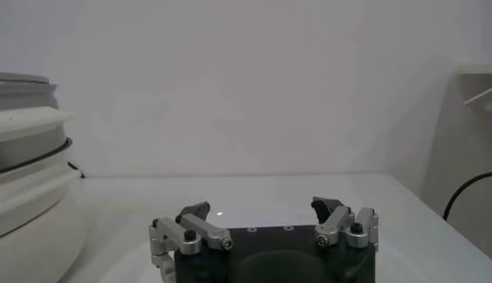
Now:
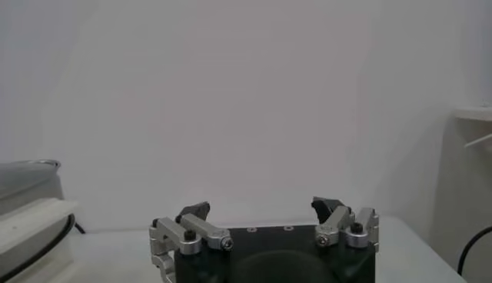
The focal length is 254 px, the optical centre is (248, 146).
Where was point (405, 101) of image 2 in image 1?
[408, 56]
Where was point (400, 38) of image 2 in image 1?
out of view
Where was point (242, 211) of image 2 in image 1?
[239, 163]
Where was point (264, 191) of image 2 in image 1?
[261, 144]
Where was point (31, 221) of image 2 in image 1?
[30, 119]
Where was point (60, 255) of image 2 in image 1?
[59, 166]
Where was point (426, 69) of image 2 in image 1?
[433, 22]
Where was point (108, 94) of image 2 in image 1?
[107, 37]
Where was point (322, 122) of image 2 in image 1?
[322, 75]
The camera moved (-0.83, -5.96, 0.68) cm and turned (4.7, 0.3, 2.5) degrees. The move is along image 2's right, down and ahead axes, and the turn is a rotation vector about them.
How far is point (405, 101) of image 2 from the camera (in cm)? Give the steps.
Match in image 1: (408, 56)
Lens distortion: small
Corrected for the turn = (408, 56) rotated by (-4.7, -0.3, -2.5) degrees = (399, 72)
Shift in y = 72 - 101 = -29 px
Pixels from centre = 72 - 146 = -74 px
Depth = (focal length * move down - pixels from centre * move ahead) / shift = (254 * (-5.96) - (-74) * 0.68) / (-29) = (-1513.84 - (-50.32)) / (-29) = -1463.52 / (-29) = 50.5 cm
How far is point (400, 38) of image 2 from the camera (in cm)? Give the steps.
Match in image 1: out of view, so can't triangulate
Depth ~ 47.1 cm
